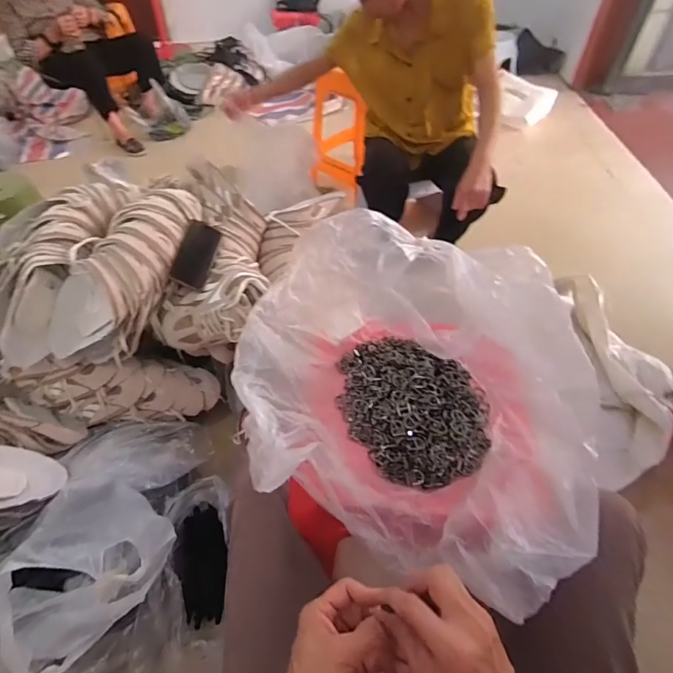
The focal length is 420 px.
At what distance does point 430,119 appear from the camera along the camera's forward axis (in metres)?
1.260

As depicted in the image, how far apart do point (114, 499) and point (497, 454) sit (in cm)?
66.8

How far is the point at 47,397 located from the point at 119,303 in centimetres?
32.7

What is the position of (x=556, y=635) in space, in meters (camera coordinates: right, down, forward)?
(0.228, 0.314, 0.479)

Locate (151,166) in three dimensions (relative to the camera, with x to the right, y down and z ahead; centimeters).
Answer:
(-102.3, -93.9, 221.8)

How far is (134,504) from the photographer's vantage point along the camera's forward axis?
744 mm

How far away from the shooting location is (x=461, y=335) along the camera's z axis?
0.563 m

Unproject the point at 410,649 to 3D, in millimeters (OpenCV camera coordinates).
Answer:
(53, 231, 326)

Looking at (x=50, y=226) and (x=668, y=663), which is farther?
(x=668, y=663)

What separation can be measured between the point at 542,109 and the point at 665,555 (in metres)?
1.986

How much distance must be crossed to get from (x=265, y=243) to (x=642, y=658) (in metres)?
1.155

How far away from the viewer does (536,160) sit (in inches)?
88.75

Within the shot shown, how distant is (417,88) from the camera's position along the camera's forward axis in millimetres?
1236

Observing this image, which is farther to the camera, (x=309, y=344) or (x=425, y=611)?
(x=309, y=344)

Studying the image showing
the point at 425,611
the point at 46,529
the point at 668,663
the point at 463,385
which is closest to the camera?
the point at 425,611

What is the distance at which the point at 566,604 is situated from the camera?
49.5 centimetres

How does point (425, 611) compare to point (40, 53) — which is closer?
point (425, 611)

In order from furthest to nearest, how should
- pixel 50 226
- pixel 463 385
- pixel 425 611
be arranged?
pixel 50 226 > pixel 463 385 > pixel 425 611

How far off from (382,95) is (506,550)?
1.294 metres

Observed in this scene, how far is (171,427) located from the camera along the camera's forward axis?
0.968m

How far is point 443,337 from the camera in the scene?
0.587 m

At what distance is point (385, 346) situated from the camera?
24.71 inches

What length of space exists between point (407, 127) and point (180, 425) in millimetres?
1091
